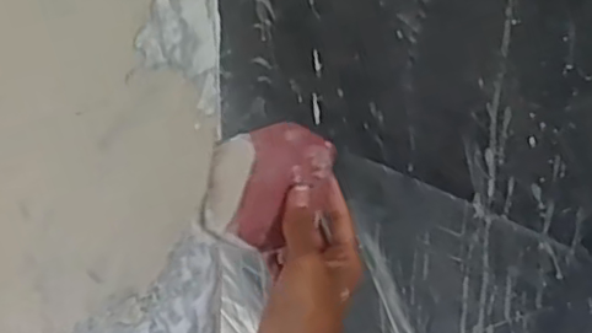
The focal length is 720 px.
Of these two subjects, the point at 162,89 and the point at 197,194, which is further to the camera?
the point at 197,194

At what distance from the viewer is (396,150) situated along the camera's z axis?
556 mm

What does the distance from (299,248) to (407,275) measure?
0.153m

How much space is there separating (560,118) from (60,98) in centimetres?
28.8

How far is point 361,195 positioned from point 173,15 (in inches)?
9.50

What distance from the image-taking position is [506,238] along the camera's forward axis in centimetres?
52.2

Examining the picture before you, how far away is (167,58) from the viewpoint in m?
0.446

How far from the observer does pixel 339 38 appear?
52.4 cm

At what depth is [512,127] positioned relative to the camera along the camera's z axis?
0.463m

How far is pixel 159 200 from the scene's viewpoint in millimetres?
484

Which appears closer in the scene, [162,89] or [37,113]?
[37,113]

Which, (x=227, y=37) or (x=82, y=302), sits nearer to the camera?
(x=82, y=302)

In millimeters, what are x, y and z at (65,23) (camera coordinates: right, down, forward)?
(-113, -71, 385)

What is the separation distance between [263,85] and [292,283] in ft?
0.547

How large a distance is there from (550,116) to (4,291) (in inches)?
13.06

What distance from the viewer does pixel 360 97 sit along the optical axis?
547 millimetres

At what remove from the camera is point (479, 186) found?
512 millimetres

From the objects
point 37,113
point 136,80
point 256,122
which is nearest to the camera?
point 37,113

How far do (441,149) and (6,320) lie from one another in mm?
300

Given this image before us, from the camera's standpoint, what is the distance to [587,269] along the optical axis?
0.480 m

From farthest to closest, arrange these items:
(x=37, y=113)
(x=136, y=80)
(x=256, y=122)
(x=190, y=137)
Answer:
(x=256, y=122), (x=190, y=137), (x=136, y=80), (x=37, y=113)

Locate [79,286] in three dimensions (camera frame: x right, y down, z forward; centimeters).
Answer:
(-12.8, 7.3, 45.3)

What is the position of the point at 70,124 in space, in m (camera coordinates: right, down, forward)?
(-0.118, -0.022, 0.408)
